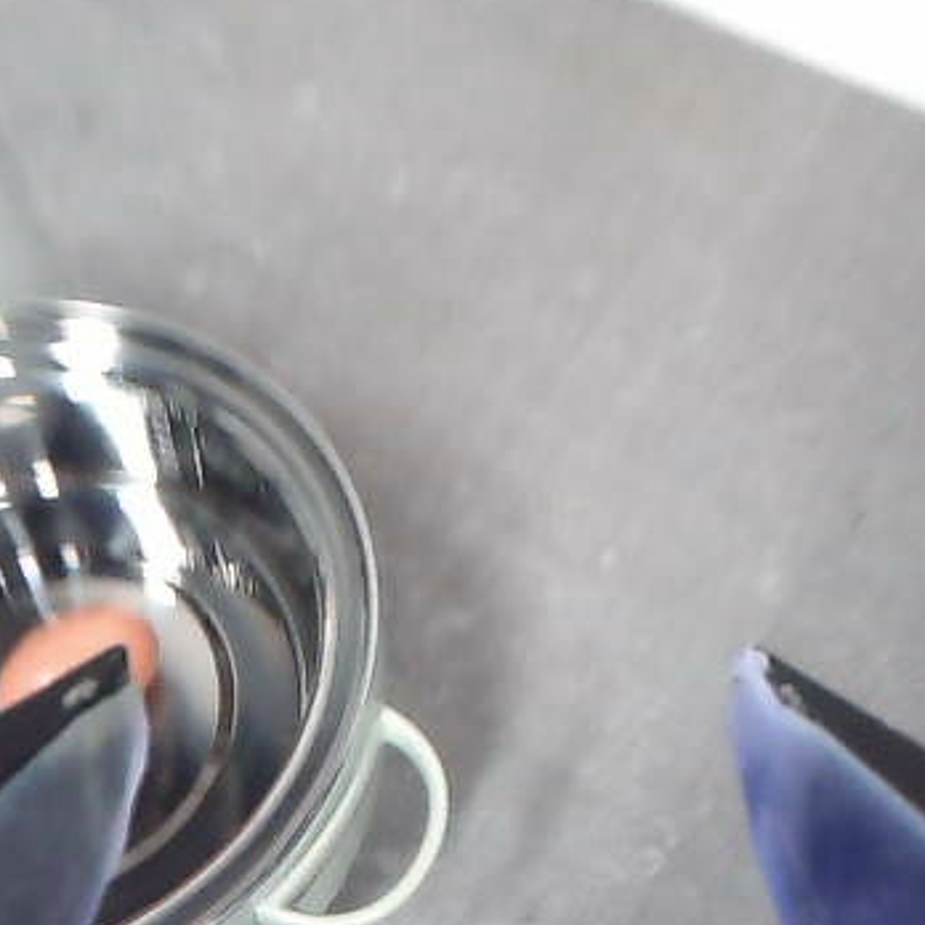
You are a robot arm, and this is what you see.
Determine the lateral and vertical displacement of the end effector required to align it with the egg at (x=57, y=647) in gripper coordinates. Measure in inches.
5.2 to the left and 5.7 down
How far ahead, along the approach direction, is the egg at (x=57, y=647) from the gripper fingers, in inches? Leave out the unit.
9.9
